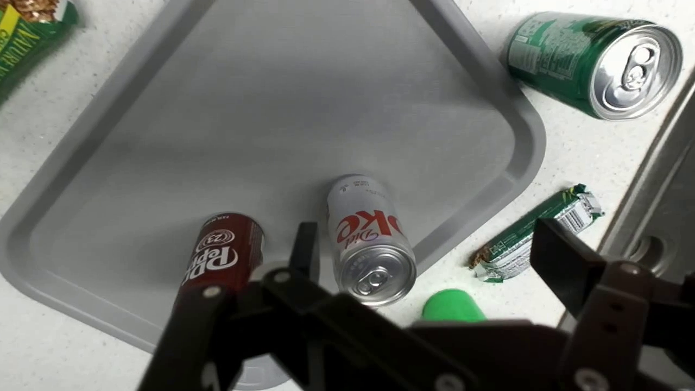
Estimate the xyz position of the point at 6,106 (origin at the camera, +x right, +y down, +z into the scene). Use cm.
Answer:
(-24.9, -6.1, 28.6)

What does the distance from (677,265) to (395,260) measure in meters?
0.634

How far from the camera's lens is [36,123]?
29.4cm

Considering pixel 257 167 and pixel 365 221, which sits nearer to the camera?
pixel 365 221

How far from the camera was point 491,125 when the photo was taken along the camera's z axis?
0.338m

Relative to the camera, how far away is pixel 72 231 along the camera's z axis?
337mm

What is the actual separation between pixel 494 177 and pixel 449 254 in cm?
9.4

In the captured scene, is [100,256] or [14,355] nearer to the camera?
[100,256]

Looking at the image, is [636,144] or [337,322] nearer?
[337,322]

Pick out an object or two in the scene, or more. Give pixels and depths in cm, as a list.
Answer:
- Dr Pepper can (222,250): 29.6 cm
- silver Diet Coke can (365,239): 26.2 cm

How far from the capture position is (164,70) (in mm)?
286

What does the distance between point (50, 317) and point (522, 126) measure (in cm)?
46.8

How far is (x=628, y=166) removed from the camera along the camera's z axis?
0.379 meters

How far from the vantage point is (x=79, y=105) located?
292mm

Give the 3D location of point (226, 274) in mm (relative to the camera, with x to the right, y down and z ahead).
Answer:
(-87, 58, 275)

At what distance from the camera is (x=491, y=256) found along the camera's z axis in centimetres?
38.7

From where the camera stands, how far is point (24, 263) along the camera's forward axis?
33.8cm

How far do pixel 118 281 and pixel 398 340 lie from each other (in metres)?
0.368
